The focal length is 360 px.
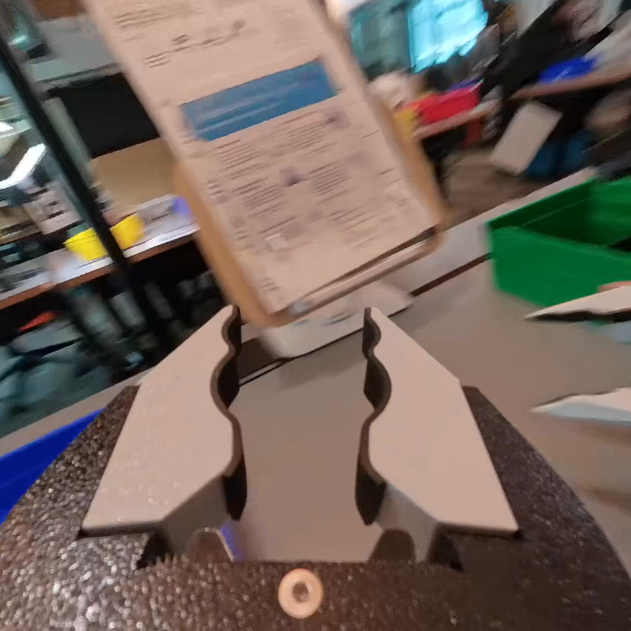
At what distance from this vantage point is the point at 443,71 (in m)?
5.402

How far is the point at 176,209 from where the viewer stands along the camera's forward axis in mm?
2059

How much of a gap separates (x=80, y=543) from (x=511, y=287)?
0.583 meters

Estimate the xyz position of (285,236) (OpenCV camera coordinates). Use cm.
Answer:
(-3.9, -9.7, 46.3)

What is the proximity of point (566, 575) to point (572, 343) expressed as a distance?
0.450 meters

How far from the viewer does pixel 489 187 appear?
3.458 m

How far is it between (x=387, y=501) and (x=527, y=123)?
3.826 meters

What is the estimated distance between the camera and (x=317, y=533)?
0.963 ft

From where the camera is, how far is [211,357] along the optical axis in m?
0.102

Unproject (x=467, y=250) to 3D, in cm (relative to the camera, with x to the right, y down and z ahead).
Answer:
(28.8, -12.0, 71.2)

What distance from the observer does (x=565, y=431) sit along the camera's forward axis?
0.327 m

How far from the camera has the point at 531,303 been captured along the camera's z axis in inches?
20.16

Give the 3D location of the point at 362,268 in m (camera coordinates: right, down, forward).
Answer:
(0.061, -0.060, 0.487)

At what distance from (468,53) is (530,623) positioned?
19.934ft

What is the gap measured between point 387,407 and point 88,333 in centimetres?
194.8

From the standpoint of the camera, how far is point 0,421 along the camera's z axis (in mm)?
1976

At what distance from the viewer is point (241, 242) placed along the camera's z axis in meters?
0.444
